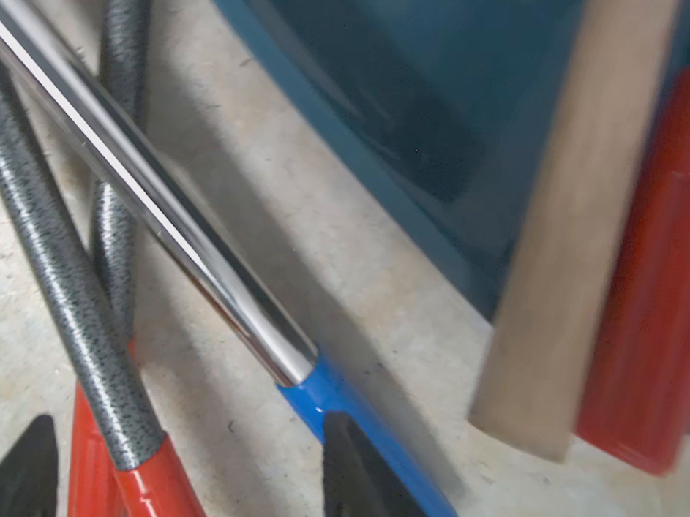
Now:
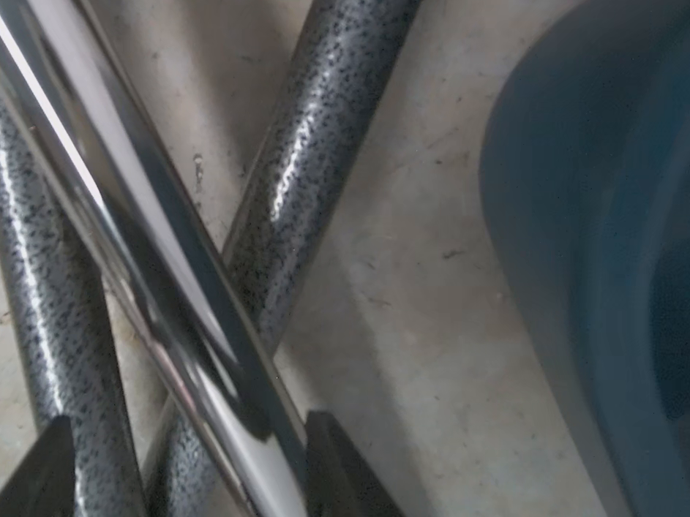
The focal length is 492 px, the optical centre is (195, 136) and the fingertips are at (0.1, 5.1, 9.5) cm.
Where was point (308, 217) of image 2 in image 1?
[134, 63]
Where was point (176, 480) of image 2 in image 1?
[105, 237]
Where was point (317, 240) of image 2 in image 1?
[144, 73]
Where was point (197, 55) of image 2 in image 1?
out of view
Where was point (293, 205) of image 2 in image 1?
[126, 59]
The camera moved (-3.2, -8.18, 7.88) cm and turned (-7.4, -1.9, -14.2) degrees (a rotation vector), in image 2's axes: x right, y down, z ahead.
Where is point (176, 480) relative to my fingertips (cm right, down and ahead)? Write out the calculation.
Match in image 1: (105, 237)
Lens distortion: small
With the camera's turn undone = (105, 237) rotated by (7.4, 1.9, 14.2) degrees = (109, 150)
Shift in y = 150 − 480 = -330 px
Pixels from centre = 150 − 136 = 14 px
Depth = (focal length × move down − pixels from centre × move ahead) / shift = (492 × (-8.18) − 14 × 7.88) / (-330) = (-4024.56 − 110.32) / (-330) = -4134.88 / (-330) = 12.5 cm
Right of the camera ≈ -0.5 cm
Down from the camera ≈ 8.1 cm
Offset = (right, down, depth) − fingertips = (-0.5, 8.1, 12.5) − (0.1, 5.1, 9.5) = (-0.6, 3.0, 3.0) cm
Between the fingers? no
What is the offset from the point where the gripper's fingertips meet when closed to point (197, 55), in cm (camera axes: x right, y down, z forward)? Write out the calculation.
Match in image 1: out of view, so can't triangulate
Depth ≈ 13.4 cm
Right of the camera ≈ 0.0 cm
Down from the camera ≈ -2.0 cm
Offset = (right, down, depth) − fingertips = (0.0, -2.0, 13.4) − (0.1, 5.1, 9.5) = (-0.1, -7.1, 3.9) cm
Between the fingers? no
